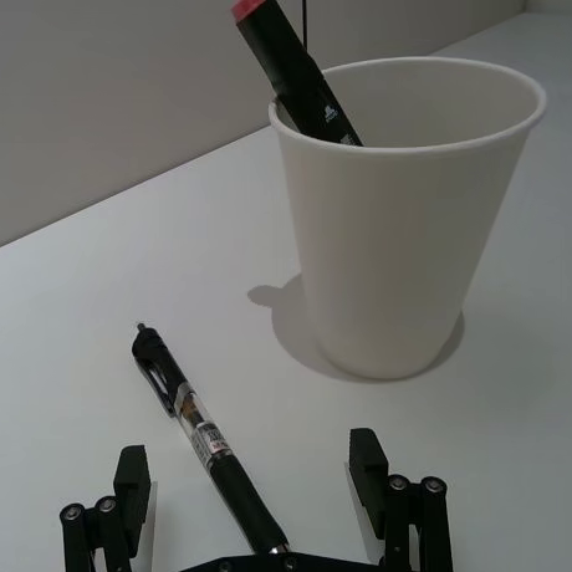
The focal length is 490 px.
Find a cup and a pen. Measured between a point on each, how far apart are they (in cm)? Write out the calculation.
Cup: pixel (394, 214), depth: about 16.4 cm
Pen: pixel (265, 535), depth: about 18.0 cm
Difference across the image: about 12.4 cm
Depth difference = 18.0 - 16.4 = 1.6 cm
Distance = sqrt(difference across the image^2 + depth difference^2) = sqrt(12.4^2 + 1.6^2) = 12.5 cm
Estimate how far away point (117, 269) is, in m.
0.325
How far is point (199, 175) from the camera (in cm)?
41.1
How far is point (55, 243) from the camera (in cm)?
34.8
